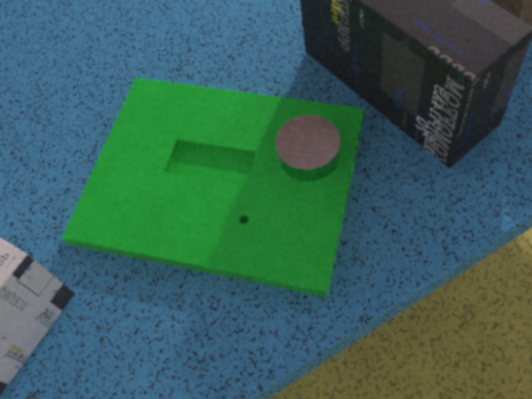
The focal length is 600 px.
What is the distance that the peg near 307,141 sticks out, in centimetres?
1.8 centimeters

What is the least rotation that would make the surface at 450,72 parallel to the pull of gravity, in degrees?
1°

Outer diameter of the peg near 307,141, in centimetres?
4.7 centimeters

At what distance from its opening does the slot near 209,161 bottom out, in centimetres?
0.7 centimeters

